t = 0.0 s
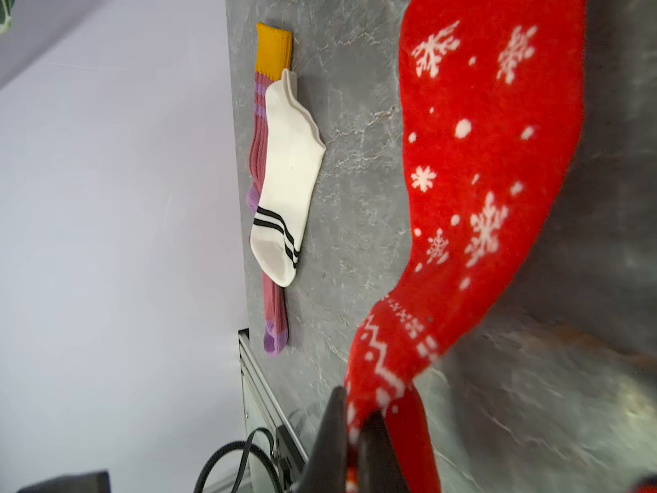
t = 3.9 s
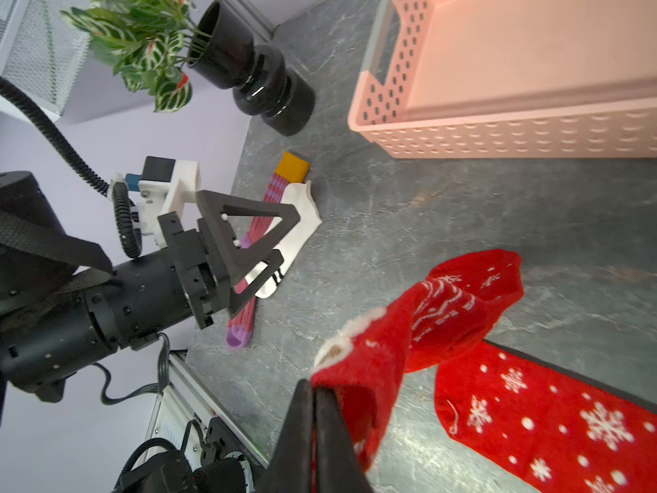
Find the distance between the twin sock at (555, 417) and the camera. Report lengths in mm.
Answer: The depth is 214 mm.
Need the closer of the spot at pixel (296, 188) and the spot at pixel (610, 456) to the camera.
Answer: Pretty sure it's the spot at pixel (610, 456).
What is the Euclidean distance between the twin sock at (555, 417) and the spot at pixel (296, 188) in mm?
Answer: roughly 356 mm
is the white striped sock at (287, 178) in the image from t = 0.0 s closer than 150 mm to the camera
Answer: No.
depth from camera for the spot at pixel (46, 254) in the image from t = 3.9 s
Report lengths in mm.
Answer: 132 mm, roughly.
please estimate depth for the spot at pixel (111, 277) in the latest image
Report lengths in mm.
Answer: Estimated at 168 mm.
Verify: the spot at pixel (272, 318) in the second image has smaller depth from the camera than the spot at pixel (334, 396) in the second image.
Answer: No.
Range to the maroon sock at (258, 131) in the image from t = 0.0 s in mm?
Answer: Maybe 308 mm.
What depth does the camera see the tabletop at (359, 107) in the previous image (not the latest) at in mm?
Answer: I'd estimate 173 mm.
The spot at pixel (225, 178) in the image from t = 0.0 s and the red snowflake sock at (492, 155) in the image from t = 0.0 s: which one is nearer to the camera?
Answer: That would be the red snowflake sock at (492, 155) in the image from t = 0.0 s.
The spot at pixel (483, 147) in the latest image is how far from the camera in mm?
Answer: Roughly 254 mm from the viewpoint.
